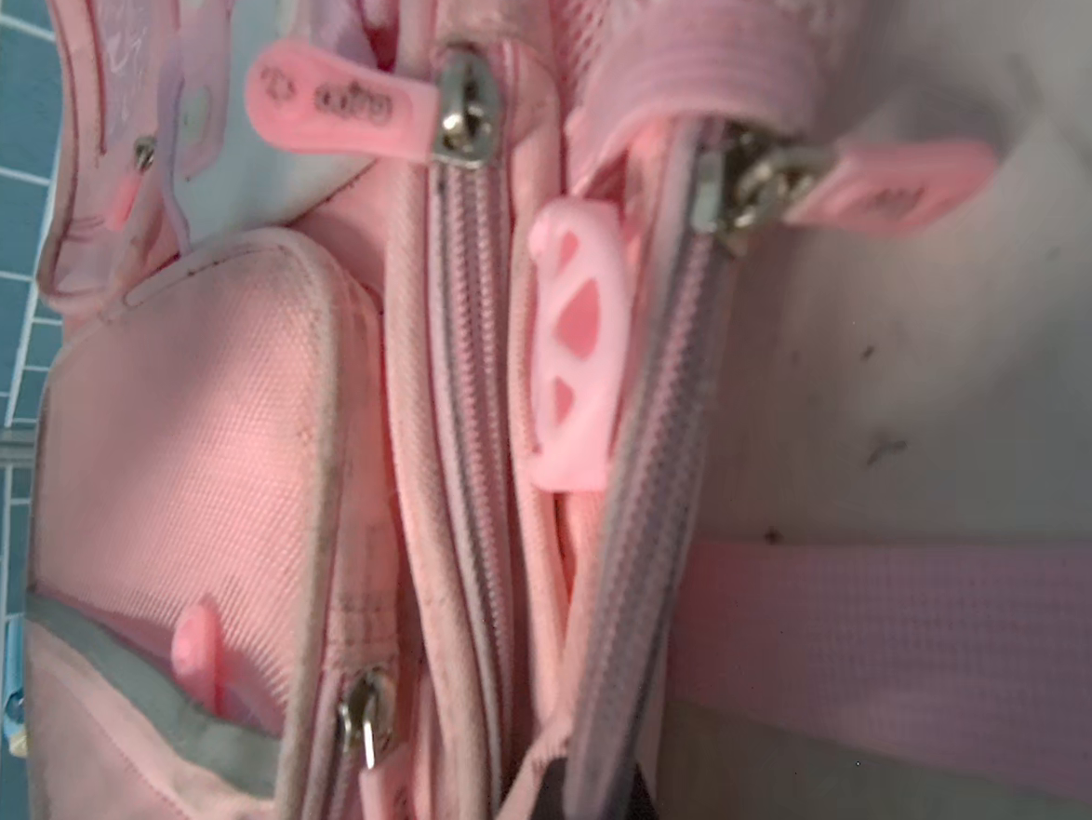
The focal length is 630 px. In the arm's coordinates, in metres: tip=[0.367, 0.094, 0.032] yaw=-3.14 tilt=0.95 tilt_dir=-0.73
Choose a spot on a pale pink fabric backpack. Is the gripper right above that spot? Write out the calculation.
Pale pink fabric backpack: at (442, 83)
Going straight down, the gripper lands at: (660, 750)
Error right in the picture ≈ 0.001 m
Error up in the picture ≈ 0.092 m
Picture right, in the arm's axes = (cos(yaw), sin(yaw)) = (cos(-3.14), sin(-3.14)) = (-1.000, -0.002)
Picture up, in the arm's axes = (-sin(yaw), cos(yaw)) = (0.002, -1.000)
Move = error right * picture right + error up * picture up = 0.001 * (-1.000, -0.002) + 0.092 * (0.002, -1.000) = (-0.001, -0.092) m
Target = tip + move = (0.367, 0.094) + (-0.001, -0.092) = (0.366, 0.002) m
Length of the move = sqrt((-0.001)^2 + (-0.092)^2) = 0.092 m
Lined up (within 0.02 m)? 0.092 >= 0.02, so no
